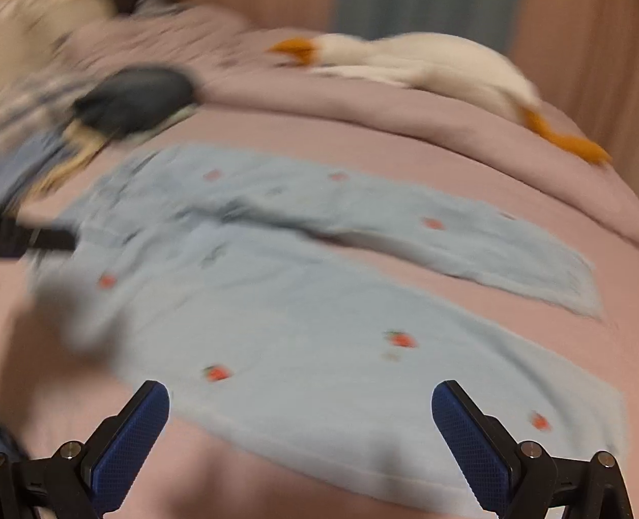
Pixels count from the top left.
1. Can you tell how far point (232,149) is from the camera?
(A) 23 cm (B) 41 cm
B
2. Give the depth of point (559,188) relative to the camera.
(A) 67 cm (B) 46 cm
B
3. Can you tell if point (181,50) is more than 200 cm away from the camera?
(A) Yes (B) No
B
